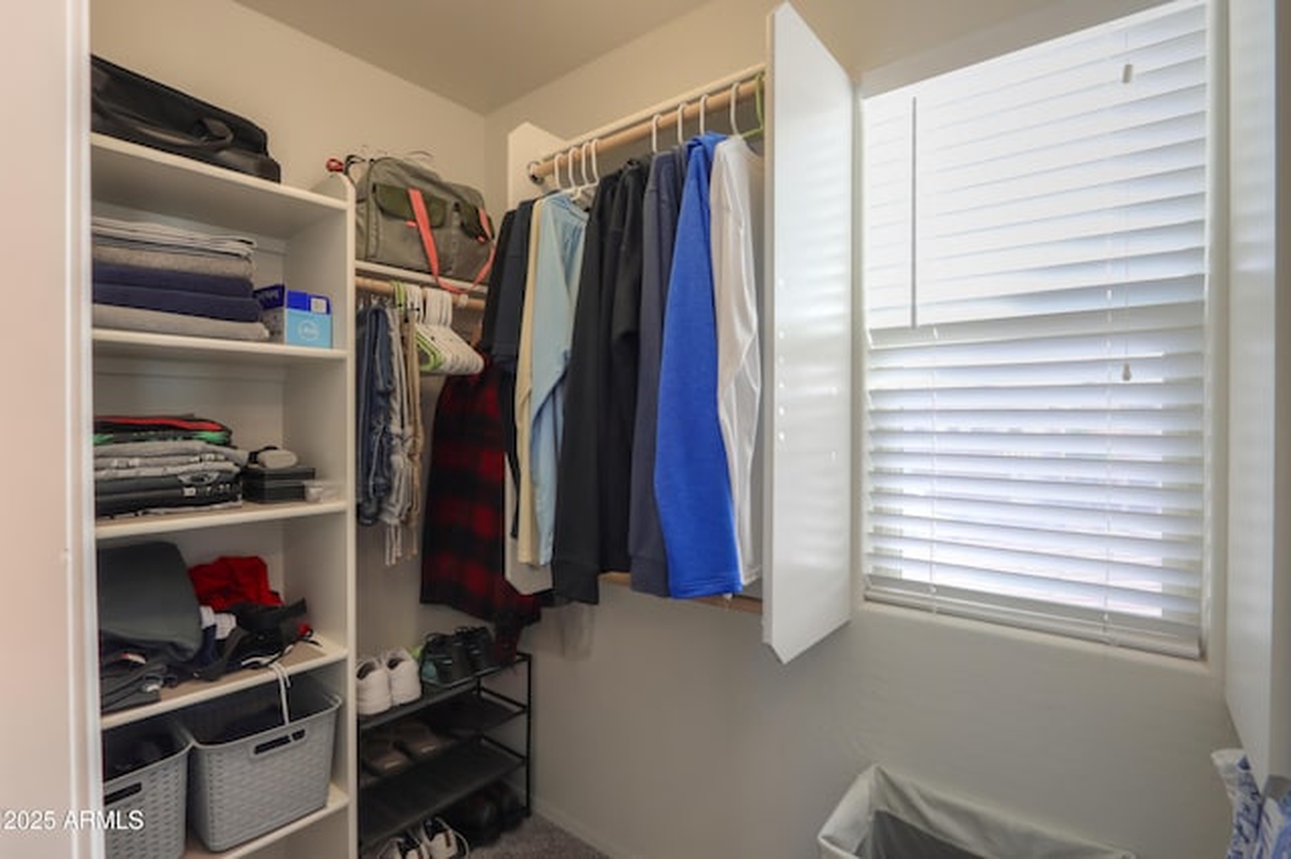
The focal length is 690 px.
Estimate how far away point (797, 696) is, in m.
1.351
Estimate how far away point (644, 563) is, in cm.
104.2
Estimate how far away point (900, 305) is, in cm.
125.8
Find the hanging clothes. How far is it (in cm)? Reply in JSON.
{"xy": [694, 404], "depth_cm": 102.7}
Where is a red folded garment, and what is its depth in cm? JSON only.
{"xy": [232, 583], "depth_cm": 141.1}
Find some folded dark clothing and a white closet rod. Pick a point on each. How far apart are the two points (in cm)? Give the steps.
Folded dark clothing: at (176, 323), depth ≈ 118.2 cm
White closet rod: at (654, 121), depth ≈ 128.2 cm
Offset in the image plane ≈ 90.6 cm
Depth offset = 128.2 − 118.2 = 10.0 cm
Distance = √(offset in the image plane² + depth offset²) = √(90.6² + 10.0²) = 91.2 cm
